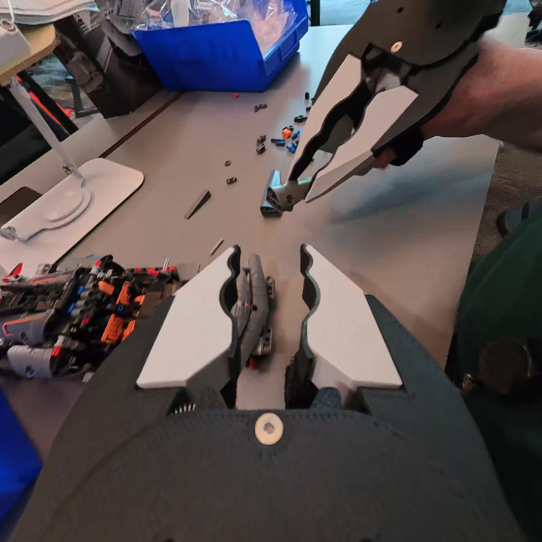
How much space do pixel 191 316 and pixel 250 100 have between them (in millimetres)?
498

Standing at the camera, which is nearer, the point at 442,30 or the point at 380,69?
the point at 442,30

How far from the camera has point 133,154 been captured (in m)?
0.416

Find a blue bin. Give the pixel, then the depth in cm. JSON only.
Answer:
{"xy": [223, 55], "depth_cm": 41.4}

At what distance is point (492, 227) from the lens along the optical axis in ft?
3.152

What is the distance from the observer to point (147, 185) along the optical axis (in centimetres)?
36.0

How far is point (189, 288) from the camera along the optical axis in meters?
0.097

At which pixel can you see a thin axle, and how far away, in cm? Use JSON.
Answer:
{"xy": [216, 246], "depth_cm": 27.0}

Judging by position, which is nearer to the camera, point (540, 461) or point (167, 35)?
point (540, 461)

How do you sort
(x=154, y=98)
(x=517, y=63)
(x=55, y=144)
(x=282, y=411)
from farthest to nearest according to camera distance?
1. (x=154, y=98)
2. (x=55, y=144)
3. (x=517, y=63)
4. (x=282, y=411)

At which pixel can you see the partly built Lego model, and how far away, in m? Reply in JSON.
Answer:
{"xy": [73, 308], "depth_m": 0.193}

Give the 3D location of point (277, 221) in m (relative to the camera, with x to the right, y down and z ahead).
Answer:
(0.008, -0.060, 0.275)

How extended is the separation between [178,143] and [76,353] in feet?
1.191

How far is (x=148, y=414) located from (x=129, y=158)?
0.486 meters

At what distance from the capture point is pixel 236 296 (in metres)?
0.111

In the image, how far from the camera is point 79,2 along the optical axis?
1.000ft

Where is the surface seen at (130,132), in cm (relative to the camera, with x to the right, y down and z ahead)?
(-28.6, -28.2, 46.4)

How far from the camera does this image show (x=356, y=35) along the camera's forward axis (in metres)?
0.170

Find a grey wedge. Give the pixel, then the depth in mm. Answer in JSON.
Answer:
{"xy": [199, 203], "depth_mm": 309}

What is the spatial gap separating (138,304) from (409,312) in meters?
0.248

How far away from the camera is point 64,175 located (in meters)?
0.422

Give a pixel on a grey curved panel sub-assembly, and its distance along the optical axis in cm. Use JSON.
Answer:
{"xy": [252, 299], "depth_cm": 19.8}
